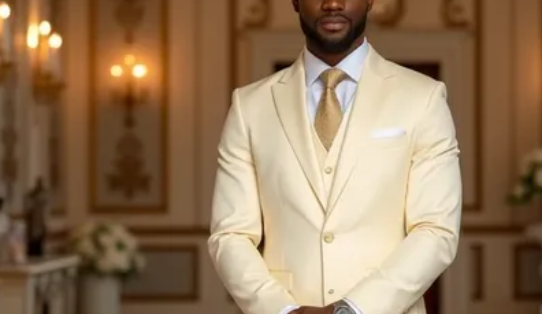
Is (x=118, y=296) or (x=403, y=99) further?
(x=118, y=296)

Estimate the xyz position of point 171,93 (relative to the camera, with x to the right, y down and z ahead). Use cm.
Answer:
(-80, -51, 1085)

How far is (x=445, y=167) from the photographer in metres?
2.40

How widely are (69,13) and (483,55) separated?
3.34 meters

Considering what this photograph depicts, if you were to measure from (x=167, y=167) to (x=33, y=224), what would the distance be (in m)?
3.20

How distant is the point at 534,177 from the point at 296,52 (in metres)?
2.18

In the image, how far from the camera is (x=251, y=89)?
253 cm

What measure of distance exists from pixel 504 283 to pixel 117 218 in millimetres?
3146

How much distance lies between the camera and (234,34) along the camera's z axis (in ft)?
35.6

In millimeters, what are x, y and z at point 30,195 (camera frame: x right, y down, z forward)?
(-1383, 221, 7844)

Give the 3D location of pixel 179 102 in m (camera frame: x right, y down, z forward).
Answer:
(-0.73, -0.44, 10.86)

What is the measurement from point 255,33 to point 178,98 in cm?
80

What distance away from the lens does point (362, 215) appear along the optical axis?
238 cm

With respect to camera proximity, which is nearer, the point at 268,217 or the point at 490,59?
the point at 268,217

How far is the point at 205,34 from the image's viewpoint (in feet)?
35.6

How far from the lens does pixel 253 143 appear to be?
2.47 meters

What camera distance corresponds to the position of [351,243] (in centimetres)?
237

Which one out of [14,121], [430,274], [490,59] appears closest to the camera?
[430,274]

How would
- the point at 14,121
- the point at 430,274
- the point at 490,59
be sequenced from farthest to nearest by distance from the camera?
the point at 490,59 → the point at 14,121 → the point at 430,274

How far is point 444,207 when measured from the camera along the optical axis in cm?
238

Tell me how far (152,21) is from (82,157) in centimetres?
122

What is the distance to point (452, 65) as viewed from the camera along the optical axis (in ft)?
35.2
